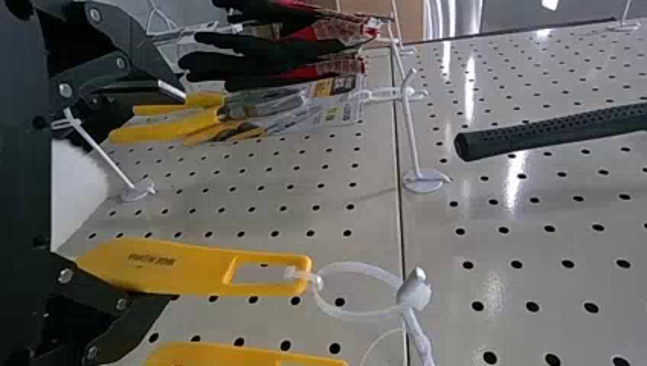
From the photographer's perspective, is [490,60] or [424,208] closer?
[424,208]

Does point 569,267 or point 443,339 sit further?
point 569,267

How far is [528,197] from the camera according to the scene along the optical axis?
0.821 feet

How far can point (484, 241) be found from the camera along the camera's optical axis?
225 millimetres

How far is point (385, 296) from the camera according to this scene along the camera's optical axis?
0.680 ft

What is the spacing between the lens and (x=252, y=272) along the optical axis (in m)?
0.24

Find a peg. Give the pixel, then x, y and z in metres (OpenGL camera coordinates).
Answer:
(415, 293), at (0.028, -0.036, -0.107)

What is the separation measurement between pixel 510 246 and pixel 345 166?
0.16m

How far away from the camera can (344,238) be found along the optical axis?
9.87 inches

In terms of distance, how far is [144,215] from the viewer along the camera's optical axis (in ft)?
1.02

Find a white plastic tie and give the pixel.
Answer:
(359, 287)

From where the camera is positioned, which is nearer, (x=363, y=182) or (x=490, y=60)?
(x=363, y=182)

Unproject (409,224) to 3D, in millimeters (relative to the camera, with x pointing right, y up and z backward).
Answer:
(61, -33, -250)

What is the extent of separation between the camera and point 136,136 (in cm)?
26.2

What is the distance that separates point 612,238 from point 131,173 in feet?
1.45

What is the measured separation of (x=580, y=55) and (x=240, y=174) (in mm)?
464

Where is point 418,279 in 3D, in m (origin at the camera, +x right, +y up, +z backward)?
(0.029, -0.031, -0.105)

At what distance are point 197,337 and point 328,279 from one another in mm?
90

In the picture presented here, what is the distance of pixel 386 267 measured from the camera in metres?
0.22
